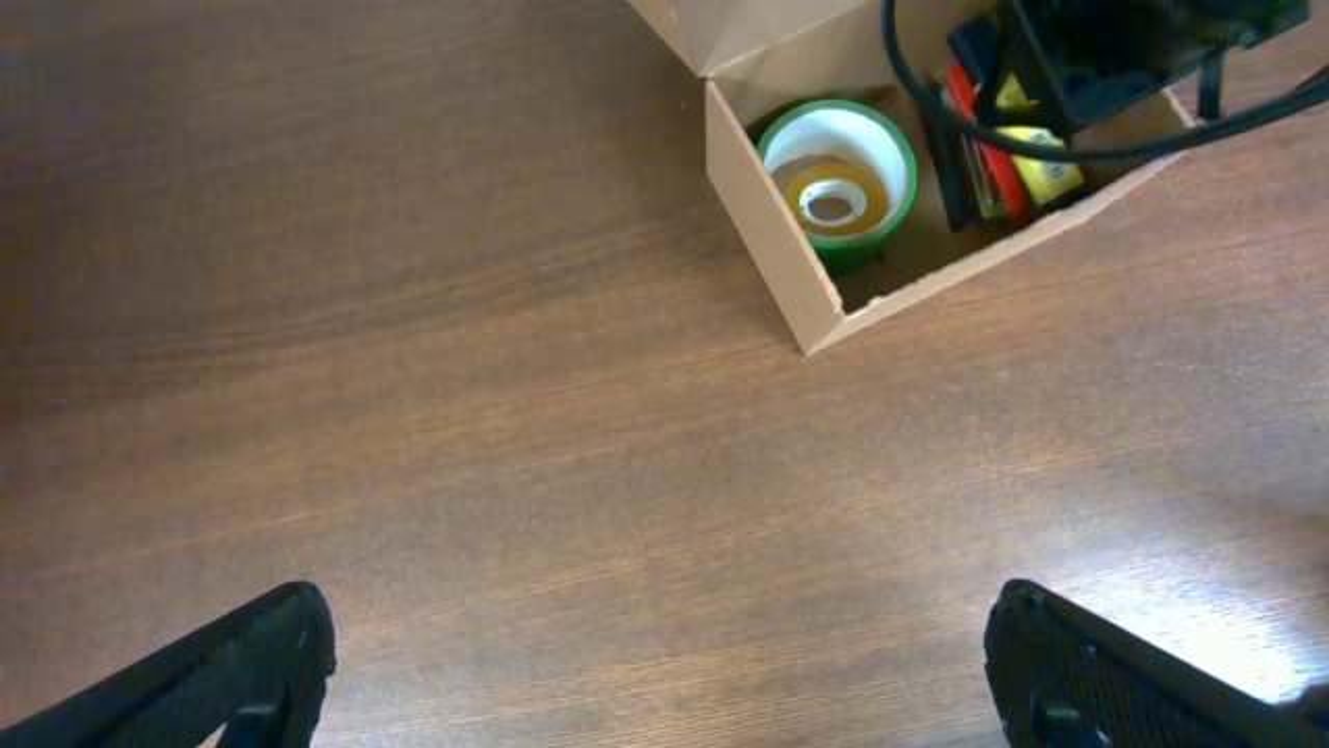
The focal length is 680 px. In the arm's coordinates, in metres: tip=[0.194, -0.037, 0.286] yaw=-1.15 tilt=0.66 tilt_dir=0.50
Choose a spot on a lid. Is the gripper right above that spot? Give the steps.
Lid: at (713, 30)
Where the gripper would land: (698, 537)
Gap right in the picture ≈ 0.011 m
Gap up in the picture ≈ 0.254 m
Picture right, in the arm's axes = (cos(yaw), sin(yaw)) = (cos(-1.15), sin(-1.15)) = (0.408, -0.913)
Picture up, in the arm's axes = (-sin(yaw), cos(yaw)) = (0.913, 0.408)
Move = gap right × picture right + gap up × picture up = 0.011 × (0.408, -0.913) + 0.254 × (0.913, 0.408) = (0.236, 0.094) m
New position = tip + move = (0.194, -0.037) + (0.236, 0.094) = (0.430, 0.057) m
Distance to move = √(0.236² + 0.094²) = 0.254 m
Lined up (within 0.02 m)? 0.254 ≥ 0.02, so no
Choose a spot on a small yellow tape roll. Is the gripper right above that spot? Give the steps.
Small yellow tape roll: at (815, 183)
Where the gripper would land: (698, 537)
Gap right in the picture ≈ 0.072 m
Gap up in the picture ≈ 0.209 m
Picture right, in the arm's axes = (cos(yaw), sin(yaw)) = (cos(-1.15), sin(-1.15)) = (0.408, -0.913)
Picture up, in the arm's axes = (-sin(yaw), cos(yaw)) = (0.913, 0.408)
Move = gap right × picture right + gap up × picture up = 0.072 × (0.408, -0.913) + 0.209 × (0.913, 0.408) = (0.220, 0.020) m
New position = tip + move = (0.194, -0.037) + (0.220, 0.020) = (0.414, -0.017) m
Distance to move = √(0.220² + 0.020²) = 0.221 m
Lined up (within 0.02 m)? 0.221 ≥ 0.02, so no
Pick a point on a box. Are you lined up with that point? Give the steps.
Box: at (777, 52)
Where the gripper would land: (698, 537)
Gap right in the picture ≈ 0.046 m
Gap up in the picture ≈ 0.260 m
Picture right, in the arm's axes = (cos(yaw), sin(yaw)) = (cos(-1.15), sin(-1.15)) = (0.408, -0.913)
Picture up, in the arm's axes = (-sin(yaw), cos(yaw)) = (0.913, 0.408)
Move = gap right × picture right + gap up × picture up = 0.046 × (0.408, -0.913) + 0.260 × (0.913, 0.408) = (0.256, 0.064) m
New position = tip + move = (0.194, -0.037) + (0.256, 0.064) = (0.450, 0.027) m
Distance to move = √(0.256² + 0.064²) = 0.264 m
Lined up (within 0.02 m)? 0.264 ≥ 0.02, so no
